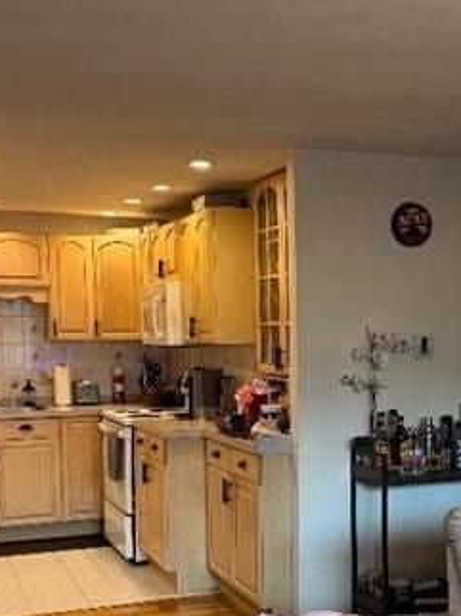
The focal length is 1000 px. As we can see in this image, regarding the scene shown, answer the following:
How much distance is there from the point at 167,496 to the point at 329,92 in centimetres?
275

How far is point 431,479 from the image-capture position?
14.8ft

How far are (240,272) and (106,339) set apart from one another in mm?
2006

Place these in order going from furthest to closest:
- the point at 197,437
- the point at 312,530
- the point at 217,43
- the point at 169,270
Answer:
the point at 169,270 → the point at 197,437 → the point at 312,530 → the point at 217,43

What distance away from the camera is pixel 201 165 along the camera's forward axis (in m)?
5.25

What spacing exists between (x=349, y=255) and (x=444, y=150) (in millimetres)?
695

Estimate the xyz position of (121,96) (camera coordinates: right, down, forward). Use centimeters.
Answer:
(-39, -76, 379)

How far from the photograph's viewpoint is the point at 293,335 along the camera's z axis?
490 centimetres

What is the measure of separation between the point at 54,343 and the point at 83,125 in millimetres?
3699

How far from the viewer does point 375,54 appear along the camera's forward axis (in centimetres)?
321

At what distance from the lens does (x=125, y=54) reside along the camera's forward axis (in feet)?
10.6

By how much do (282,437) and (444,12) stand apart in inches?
101

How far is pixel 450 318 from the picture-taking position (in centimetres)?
514

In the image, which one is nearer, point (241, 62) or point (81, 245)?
point (241, 62)

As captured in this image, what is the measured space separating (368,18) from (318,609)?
3.01 metres

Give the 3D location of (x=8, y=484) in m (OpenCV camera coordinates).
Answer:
(-1.53, 1.24, 7.04)

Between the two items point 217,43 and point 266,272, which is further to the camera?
point 266,272

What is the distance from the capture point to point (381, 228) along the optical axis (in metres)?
5.02

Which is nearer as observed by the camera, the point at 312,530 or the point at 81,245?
the point at 312,530

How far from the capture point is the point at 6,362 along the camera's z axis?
7.68 meters

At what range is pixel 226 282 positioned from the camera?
5.84 m

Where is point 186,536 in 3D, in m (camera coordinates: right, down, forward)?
(-0.25, 1.29, 5.59)

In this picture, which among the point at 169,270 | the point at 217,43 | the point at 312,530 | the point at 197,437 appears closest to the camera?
the point at 217,43
